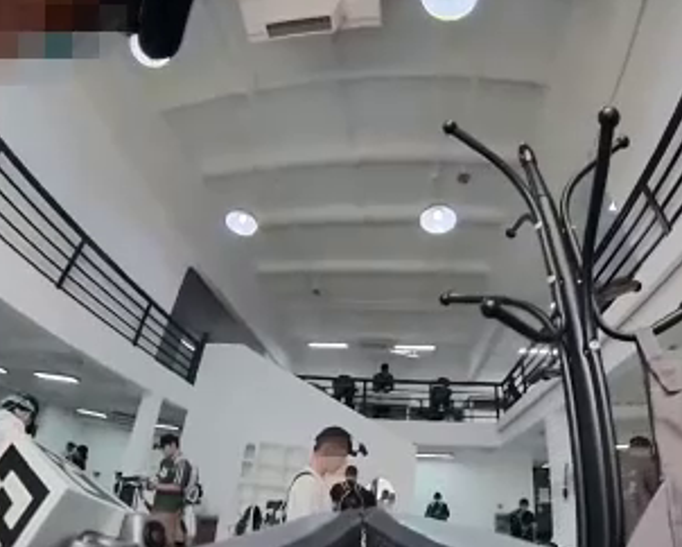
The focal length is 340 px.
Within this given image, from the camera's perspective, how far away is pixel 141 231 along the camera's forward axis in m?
5.252

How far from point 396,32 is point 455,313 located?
6430 mm

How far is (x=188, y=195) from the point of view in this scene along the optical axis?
636.1 cm

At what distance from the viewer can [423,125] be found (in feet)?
16.889

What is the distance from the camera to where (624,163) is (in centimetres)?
297.6

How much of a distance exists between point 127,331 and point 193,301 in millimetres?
2082

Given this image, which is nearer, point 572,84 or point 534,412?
point 572,84

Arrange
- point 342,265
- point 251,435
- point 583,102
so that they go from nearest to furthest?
point 583,102 → point 251,435 → point 342,265

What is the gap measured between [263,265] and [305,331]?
9.300ft

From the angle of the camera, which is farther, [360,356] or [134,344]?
[360,356]

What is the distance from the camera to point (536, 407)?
420.7 centimetres

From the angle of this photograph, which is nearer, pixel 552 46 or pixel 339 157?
pixel 552 46

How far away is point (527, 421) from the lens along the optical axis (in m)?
4.456

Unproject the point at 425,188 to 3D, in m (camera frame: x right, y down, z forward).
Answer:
(1.486, -1.538, 6.048)

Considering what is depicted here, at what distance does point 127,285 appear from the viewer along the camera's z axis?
4886 mm

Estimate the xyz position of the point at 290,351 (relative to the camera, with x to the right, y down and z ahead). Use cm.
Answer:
(-157.8, 234.8, 1020.9)

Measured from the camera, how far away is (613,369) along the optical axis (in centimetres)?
259.6

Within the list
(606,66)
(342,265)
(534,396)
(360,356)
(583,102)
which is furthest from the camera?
(360,356)

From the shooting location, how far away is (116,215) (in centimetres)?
471.9

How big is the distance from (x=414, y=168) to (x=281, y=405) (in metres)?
4.653

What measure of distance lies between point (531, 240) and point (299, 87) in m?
4.450

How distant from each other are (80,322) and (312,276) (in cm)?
514.4

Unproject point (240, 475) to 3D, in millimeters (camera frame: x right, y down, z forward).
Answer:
(-1675, 3181, 4766)
